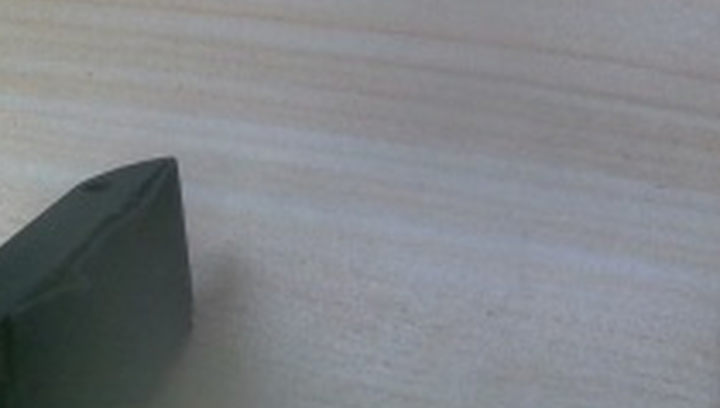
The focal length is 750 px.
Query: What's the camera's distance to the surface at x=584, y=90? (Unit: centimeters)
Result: 14.1
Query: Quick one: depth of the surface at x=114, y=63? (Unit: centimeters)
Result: 15.4
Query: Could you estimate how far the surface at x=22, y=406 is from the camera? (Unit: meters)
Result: 0.069
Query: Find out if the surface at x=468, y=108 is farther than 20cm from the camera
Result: Nope.
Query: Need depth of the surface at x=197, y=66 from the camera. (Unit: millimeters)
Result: 152
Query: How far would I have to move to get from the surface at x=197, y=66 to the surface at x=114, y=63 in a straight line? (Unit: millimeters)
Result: 17
